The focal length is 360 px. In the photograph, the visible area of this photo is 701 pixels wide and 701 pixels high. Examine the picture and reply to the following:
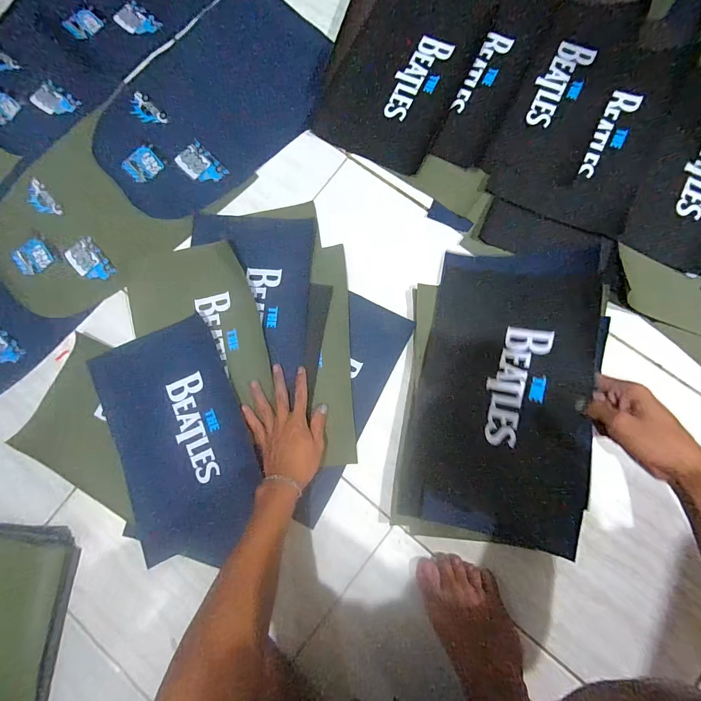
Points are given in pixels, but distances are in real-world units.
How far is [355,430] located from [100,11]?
910 mm

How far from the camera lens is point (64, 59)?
63.6cm

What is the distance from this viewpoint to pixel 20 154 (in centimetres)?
61.5

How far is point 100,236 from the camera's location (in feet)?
1.930

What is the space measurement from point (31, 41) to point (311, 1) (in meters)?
0.545

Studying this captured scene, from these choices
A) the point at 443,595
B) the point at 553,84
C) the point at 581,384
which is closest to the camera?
the point at 581,384

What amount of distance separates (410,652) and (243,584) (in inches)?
10.73

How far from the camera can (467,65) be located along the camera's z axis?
569 millimetres

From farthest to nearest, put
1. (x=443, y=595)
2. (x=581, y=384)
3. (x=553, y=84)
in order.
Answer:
(x=553, y=84) → (x=443, y=595) → (x=581, y=384)

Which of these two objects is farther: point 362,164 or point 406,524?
point 362,164

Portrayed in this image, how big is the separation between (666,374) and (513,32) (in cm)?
60.8

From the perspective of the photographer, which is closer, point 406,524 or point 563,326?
point 563,326

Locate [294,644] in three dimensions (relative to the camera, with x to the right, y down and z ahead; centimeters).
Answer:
(-7.9, 40.5, 51.0)

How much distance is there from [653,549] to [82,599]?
811mm

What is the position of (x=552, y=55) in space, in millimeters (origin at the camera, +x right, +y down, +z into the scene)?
(331, -486, 568)

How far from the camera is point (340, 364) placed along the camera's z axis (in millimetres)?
535

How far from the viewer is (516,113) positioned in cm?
56.0

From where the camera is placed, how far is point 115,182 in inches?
23.43

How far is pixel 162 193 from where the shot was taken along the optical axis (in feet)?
1.931

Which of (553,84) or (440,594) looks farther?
(553,84)

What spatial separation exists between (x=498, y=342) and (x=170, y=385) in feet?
1.605

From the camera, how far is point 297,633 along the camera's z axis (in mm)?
515

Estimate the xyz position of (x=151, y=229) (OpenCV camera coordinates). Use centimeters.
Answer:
(-33.4, -20.4, 58.2)
